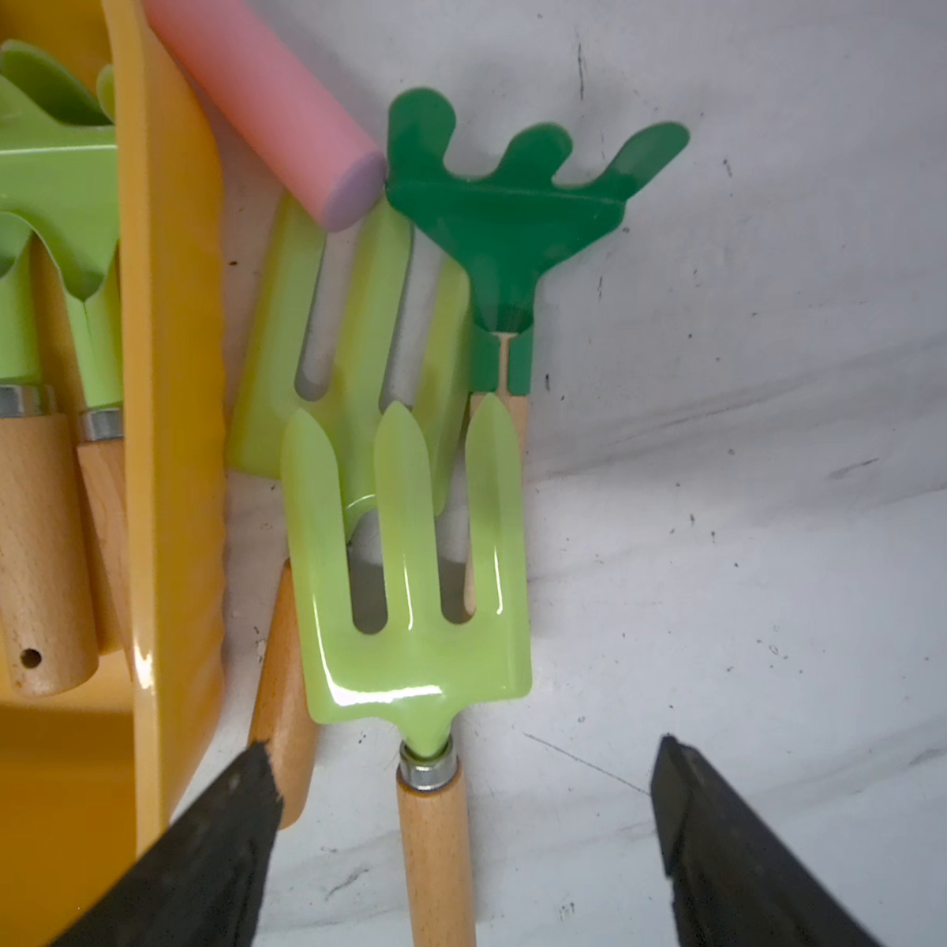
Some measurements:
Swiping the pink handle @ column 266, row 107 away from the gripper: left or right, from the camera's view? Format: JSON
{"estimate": "left"}
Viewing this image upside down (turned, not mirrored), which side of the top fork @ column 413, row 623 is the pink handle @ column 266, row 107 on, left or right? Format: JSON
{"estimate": "right"}
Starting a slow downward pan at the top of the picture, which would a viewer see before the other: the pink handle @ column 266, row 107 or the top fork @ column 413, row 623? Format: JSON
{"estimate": "the pink handle"}
